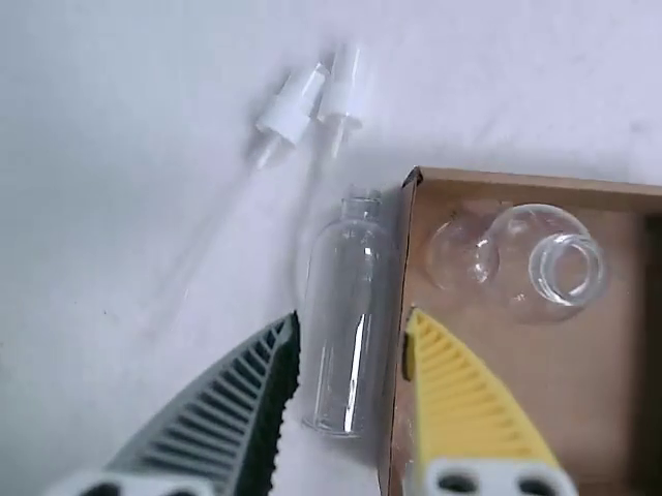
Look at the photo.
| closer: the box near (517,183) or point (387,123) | The box near (517,183). |
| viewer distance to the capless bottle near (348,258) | 25 centimetres. |
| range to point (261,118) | 24 centimetres. |
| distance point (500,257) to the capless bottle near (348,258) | 8 centimetres. |
